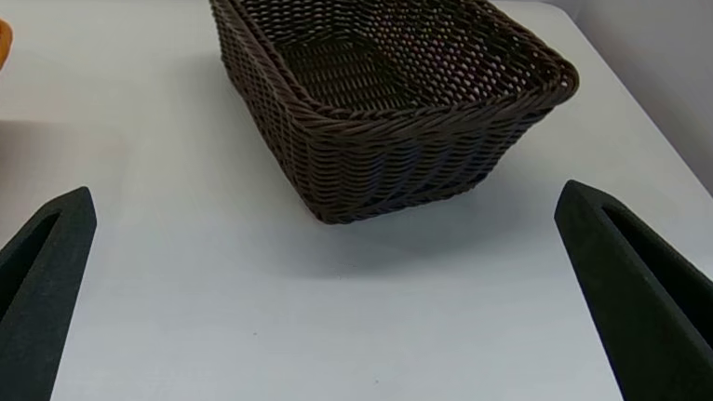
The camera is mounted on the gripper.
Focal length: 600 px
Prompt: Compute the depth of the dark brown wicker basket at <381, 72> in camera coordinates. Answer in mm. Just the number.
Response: 563

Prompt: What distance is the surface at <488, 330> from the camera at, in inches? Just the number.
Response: 13.8

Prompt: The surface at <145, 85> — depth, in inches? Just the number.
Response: 21.2

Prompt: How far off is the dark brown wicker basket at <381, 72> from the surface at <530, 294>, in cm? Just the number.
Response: 26.7

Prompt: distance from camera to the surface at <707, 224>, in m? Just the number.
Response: 0.454

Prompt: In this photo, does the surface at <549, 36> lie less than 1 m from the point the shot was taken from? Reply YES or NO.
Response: YES

